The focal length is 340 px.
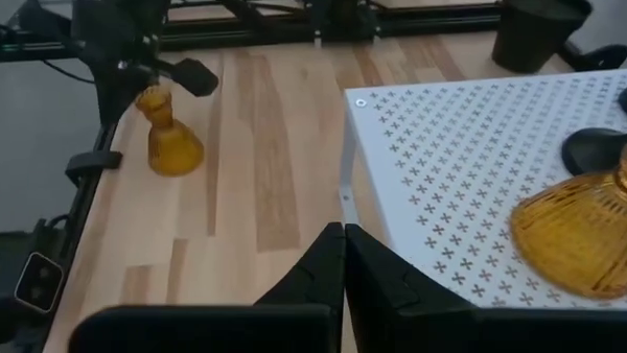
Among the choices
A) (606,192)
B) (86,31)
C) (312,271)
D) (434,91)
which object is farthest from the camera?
(86,31)

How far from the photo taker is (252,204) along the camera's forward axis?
0.387 meters

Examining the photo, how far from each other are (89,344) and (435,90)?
0.308 meters

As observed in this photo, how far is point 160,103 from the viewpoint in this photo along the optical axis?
0.390 m

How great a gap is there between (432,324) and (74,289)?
1.239 ft

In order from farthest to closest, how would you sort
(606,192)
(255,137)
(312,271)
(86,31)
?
(255,137) > (86,31) > (606,192) > (312,271)

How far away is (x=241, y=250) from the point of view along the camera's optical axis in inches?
13.76

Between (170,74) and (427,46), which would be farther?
(427,46)

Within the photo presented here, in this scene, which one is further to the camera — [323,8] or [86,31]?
[323,8]

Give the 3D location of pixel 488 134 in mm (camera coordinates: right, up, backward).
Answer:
(136, 33, -265)

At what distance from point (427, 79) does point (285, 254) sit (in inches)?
14.67

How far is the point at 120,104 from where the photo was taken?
0.395 meters

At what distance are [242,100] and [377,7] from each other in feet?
1.147

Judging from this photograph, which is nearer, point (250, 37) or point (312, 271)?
point (312, 271)

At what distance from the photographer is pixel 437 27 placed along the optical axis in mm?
636

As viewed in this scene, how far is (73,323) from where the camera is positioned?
0.986 feet

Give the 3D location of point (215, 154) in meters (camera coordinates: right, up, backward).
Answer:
(-0.125, 0.029, -0.436)

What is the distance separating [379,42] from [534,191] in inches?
18.37

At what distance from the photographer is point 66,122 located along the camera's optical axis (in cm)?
50.2

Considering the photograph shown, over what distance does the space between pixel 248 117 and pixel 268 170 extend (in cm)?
10.6

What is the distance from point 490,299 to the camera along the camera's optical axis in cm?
18.2

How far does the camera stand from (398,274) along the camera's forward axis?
0.228ft

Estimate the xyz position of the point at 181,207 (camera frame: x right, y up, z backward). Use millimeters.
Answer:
(-149, -35, -383)
